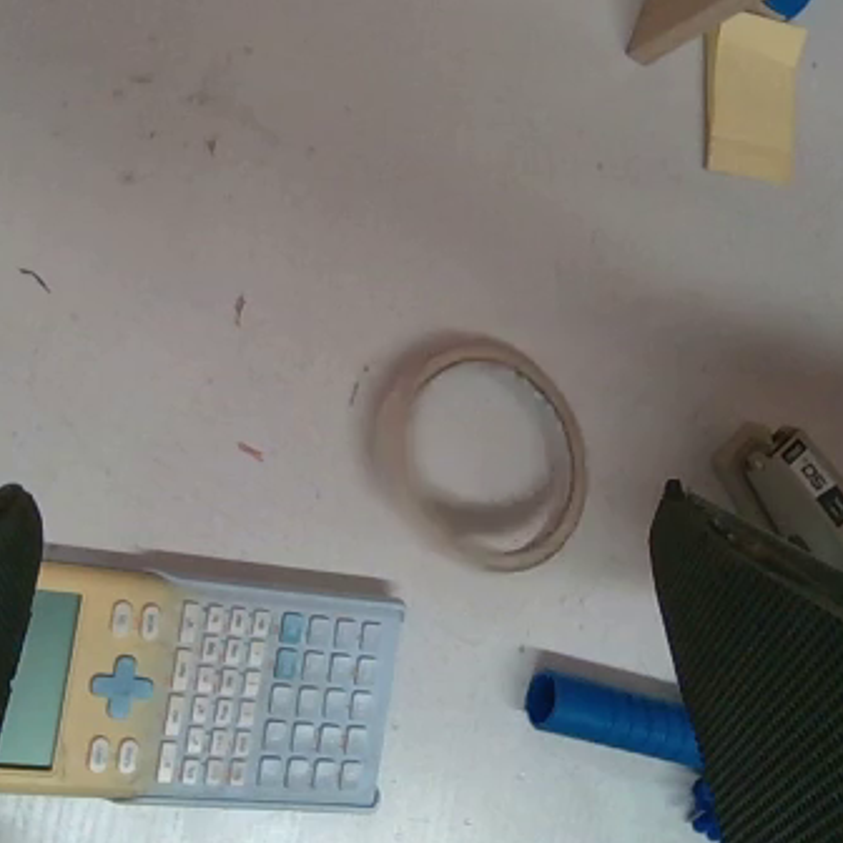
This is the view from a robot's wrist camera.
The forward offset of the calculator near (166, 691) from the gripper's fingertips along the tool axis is 6 centimeters.
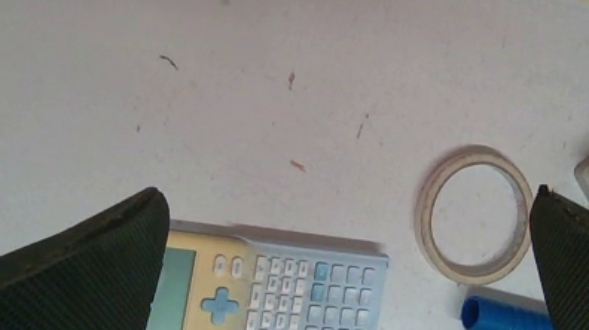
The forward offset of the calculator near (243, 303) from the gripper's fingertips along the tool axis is 6 centimeters.
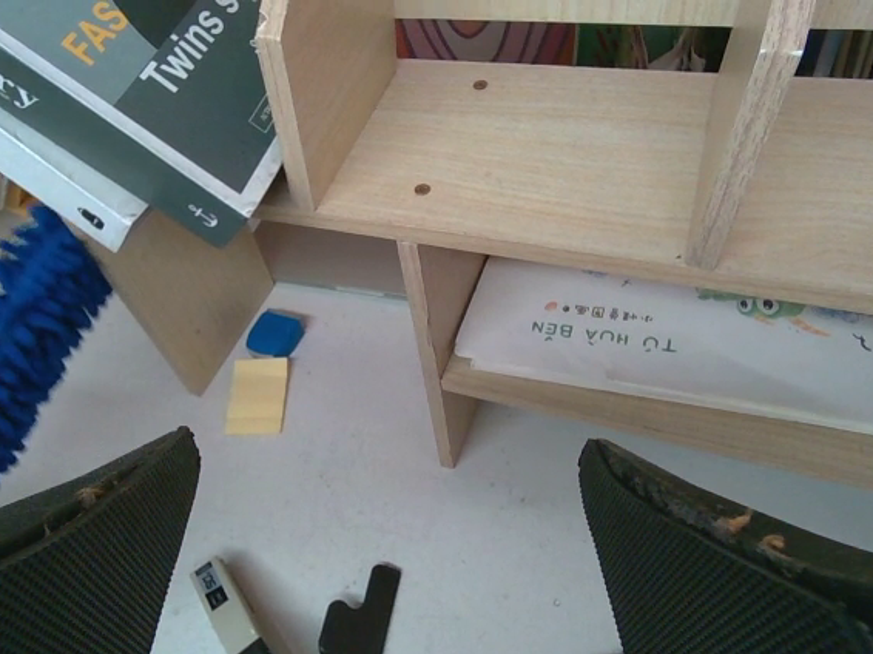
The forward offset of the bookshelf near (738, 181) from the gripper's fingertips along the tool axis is 11 centimeters.
